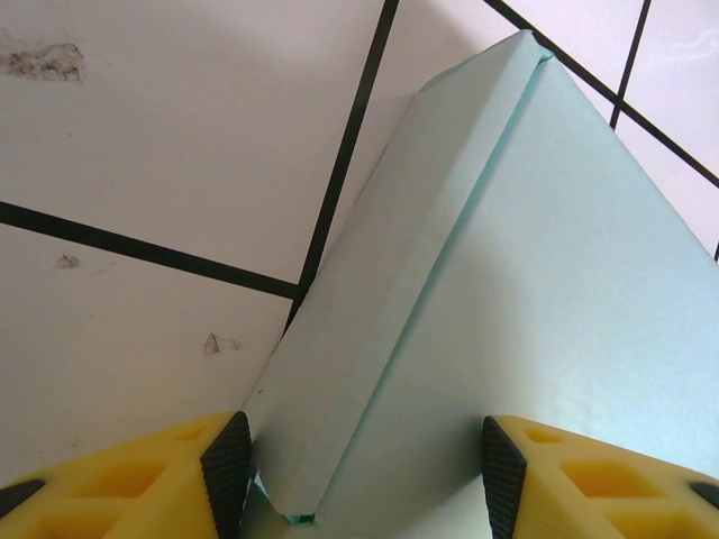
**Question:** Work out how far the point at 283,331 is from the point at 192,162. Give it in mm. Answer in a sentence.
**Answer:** The distance from the point at 283,331 to the point at 192,162 is 46mm.

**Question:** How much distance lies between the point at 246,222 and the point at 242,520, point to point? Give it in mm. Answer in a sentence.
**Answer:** Taking depth into account, the point at 246,222 and the point at 242,520 are 65mm apart.

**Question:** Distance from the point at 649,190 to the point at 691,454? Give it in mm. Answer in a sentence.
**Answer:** The real-world distance between the point at 691,454 and the point at 649,190 is approximately 87mm.

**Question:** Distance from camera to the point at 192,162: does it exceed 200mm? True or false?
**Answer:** false

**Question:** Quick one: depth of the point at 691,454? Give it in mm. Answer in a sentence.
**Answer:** Looking through the camera, the point at 691,454 is about 138mm away.

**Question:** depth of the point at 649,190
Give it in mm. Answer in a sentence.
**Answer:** From the lens, the point at 649,190 is about 113mm away.

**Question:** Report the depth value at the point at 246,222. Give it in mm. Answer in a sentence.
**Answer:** In this image, the depth of the point at 246,222 is roughly 106mm.

